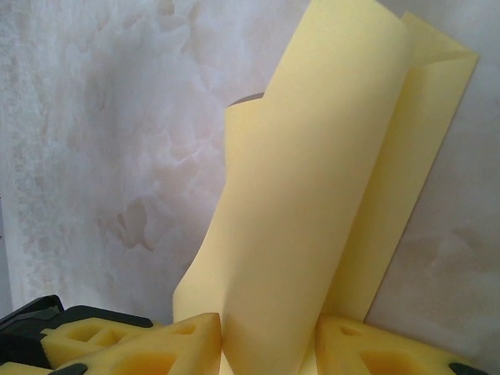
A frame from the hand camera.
Q1. Side offset from my fingertips to the sheet at pixel (319, 193)? (Unit: centimeters) Round it. Digits only. Use signs: + is right.
A1. 1

